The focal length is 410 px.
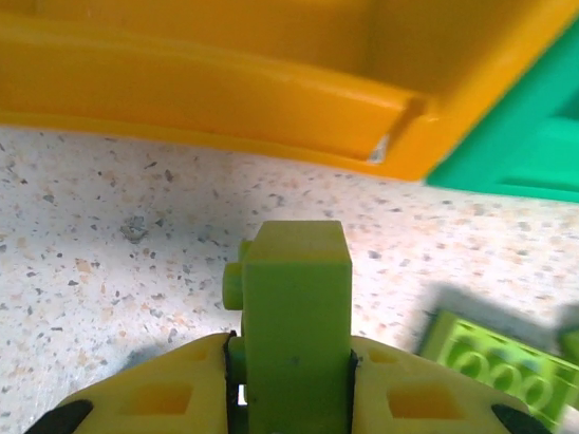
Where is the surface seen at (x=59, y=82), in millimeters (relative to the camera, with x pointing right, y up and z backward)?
(-47, 27, -81)

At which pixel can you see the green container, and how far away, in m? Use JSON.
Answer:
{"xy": [538, 124], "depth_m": 0.094}

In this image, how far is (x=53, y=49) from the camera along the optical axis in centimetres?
7.6

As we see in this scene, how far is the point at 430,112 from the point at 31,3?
0.108 metres

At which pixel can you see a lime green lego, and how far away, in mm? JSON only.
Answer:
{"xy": [295, 314], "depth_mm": 78}

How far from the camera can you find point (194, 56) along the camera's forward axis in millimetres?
83

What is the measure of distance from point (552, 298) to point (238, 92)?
0.513ft

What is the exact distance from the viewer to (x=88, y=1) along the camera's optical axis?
0.368 ft

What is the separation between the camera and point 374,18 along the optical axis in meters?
0.131

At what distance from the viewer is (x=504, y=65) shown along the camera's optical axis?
8.1cm

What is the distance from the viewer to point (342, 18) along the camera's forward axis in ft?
0.426

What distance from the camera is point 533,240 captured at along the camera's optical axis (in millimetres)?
164

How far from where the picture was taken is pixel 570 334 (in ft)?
0.555

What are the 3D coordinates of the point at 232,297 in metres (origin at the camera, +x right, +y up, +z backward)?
(-0.012, -0.017, -0.085)

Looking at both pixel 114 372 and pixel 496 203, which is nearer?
pixel 114 372

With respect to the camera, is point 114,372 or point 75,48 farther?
point 114,372

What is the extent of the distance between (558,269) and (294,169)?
0.119 m

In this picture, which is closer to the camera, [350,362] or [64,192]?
[350,362]

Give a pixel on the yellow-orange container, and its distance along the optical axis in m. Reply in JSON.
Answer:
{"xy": [210, 71], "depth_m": 0.084}

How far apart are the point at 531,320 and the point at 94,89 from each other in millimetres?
178
